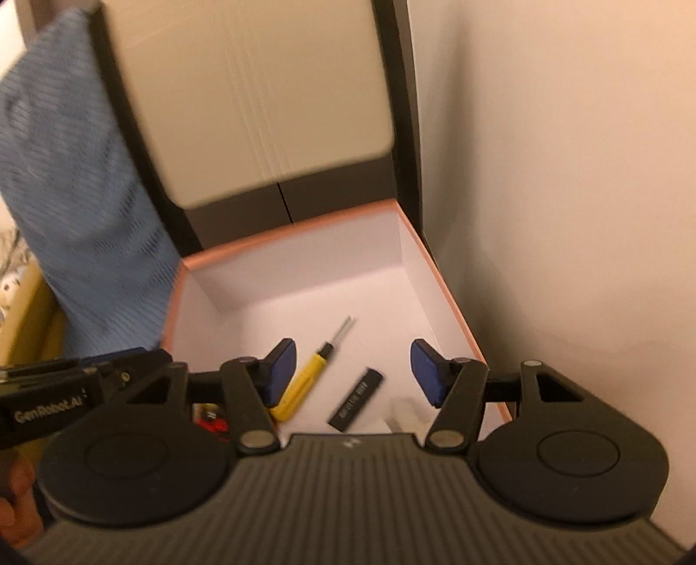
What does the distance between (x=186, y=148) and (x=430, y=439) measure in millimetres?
376

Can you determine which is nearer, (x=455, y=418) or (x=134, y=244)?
(x=455, y=418)

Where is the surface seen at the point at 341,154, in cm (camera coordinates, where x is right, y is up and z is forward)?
(-1.2, 12.9, 36.2)

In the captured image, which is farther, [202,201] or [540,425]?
[202,201]

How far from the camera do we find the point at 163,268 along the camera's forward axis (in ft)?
1.435

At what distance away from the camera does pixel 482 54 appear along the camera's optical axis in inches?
12.63

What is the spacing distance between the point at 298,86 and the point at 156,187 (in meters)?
0.207

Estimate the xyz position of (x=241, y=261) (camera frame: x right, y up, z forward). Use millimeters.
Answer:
(-144, 6, 407)

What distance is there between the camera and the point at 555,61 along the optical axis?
0.214m

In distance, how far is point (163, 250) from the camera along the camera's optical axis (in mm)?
416

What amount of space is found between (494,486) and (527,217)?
38.4cm

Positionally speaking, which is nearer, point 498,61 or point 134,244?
point 498,61

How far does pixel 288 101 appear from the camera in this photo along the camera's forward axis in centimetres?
31.1

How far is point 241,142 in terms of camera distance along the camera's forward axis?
33.2 centimetres

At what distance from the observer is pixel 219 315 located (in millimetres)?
450

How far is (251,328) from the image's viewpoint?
438 millimetres

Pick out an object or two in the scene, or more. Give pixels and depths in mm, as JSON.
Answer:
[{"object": "yellow-handled screwdriver", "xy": [304, 382], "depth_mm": 350}, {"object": "cream backrest", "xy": [261, 95], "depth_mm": 301}, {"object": "black stick", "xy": [356, 400], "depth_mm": 329}, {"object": "white plug adapter", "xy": [406, 412], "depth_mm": 307}]

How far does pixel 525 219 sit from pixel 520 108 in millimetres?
139
